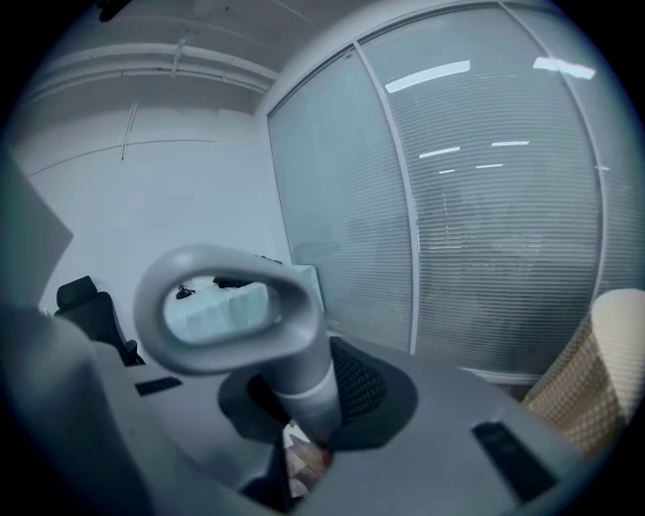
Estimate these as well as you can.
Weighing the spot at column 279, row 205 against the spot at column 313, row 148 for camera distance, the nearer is the spot at column 313, row 148.
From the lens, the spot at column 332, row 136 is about eighty-seven centimetres away.
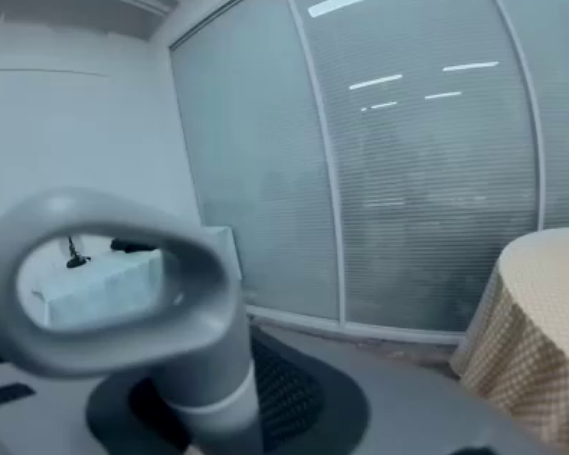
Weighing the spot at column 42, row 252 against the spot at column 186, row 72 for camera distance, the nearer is the spot at column 42, row 252.
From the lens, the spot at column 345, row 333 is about one hundred forty centimetres away.
